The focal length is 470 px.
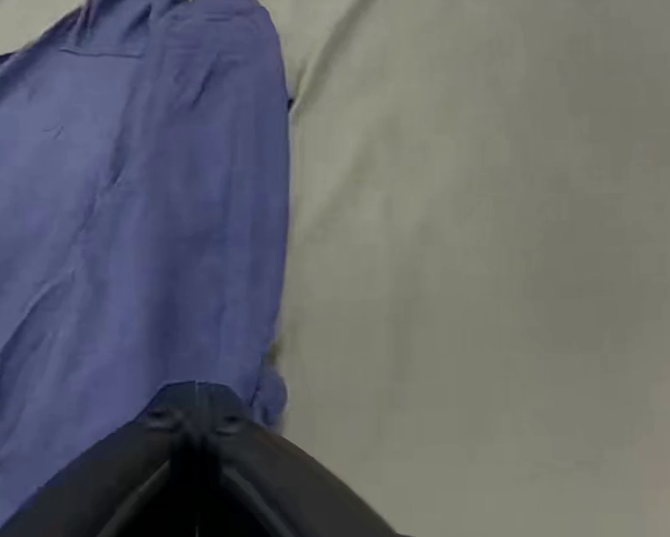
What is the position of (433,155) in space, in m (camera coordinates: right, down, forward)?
(0.069, -0.074, 0.317)

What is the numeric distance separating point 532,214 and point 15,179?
346 mm

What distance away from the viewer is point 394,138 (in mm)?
319

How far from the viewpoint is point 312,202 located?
11.11 inches

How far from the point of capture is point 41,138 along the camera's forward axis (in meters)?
0.278

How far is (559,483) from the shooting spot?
0.223 meters

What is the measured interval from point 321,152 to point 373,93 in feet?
0.249

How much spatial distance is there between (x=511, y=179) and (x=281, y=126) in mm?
163

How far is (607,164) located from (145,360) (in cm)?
35.3

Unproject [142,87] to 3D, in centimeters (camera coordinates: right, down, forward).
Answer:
(-13.6, -13.2, 30.5)

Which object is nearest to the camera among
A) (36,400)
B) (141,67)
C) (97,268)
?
(36,400)

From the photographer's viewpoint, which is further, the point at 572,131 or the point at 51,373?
the point at 572,131

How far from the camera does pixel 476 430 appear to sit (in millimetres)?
231

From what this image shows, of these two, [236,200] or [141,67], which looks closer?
[236,200]

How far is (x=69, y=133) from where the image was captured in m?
0.283

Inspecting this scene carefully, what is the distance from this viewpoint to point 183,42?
337 mm

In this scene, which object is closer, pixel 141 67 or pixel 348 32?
pixel 141 67

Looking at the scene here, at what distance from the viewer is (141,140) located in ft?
0.921

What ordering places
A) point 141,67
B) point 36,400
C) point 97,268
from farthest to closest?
point 141,67 > point 97,268 > point 36,400

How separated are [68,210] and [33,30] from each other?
246mm

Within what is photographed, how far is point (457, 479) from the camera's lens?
0.715 feet

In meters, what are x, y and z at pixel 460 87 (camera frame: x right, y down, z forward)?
(0.107, -0.139, 0.360)
